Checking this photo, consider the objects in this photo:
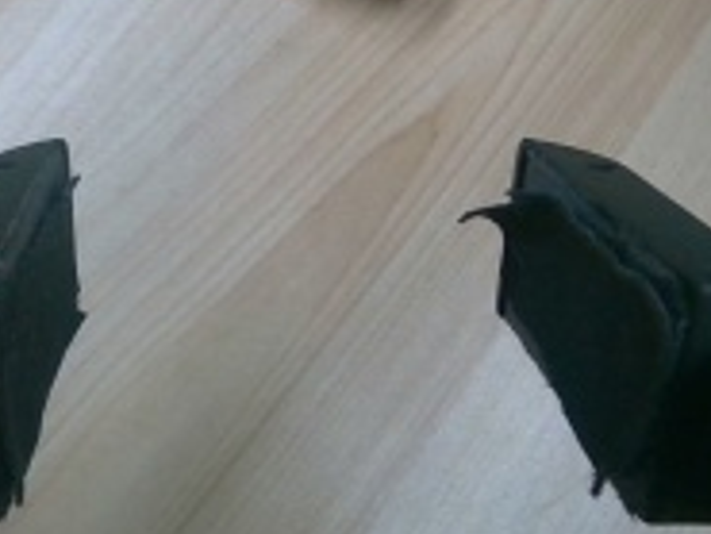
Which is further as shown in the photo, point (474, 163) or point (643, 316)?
point (474, 163)

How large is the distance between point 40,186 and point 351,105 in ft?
0.358

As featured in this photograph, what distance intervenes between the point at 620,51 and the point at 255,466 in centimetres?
13.4

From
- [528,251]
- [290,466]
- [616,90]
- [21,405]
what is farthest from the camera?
[616,90]

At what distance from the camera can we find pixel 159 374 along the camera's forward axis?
0.161m

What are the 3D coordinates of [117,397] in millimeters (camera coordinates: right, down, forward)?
(-46, 25, 157)

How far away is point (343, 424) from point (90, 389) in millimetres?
50

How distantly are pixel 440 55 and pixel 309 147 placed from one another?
0.042 meters

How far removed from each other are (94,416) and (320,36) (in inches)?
3.97

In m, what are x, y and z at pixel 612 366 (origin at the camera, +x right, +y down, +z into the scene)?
(0.026, 0.010, 0.090)

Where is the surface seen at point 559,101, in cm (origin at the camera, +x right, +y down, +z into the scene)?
(4.7, -3.9, 20.3)

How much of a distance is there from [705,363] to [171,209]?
116mm

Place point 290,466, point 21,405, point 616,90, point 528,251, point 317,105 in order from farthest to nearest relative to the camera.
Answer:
point 616,90 → point 317,105 → point 290,466 → point 528,251 → point 21,405

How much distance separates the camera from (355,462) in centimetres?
16.5

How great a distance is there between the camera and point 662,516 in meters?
0.089

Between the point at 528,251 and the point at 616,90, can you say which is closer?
the point at 528,251

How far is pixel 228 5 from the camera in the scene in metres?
0.192

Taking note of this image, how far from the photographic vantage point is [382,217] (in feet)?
0.600

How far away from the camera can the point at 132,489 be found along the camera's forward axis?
0.153 metres

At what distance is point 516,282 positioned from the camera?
4.46 inches

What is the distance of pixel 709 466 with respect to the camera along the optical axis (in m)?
0.087

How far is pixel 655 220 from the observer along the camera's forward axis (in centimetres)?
9.1
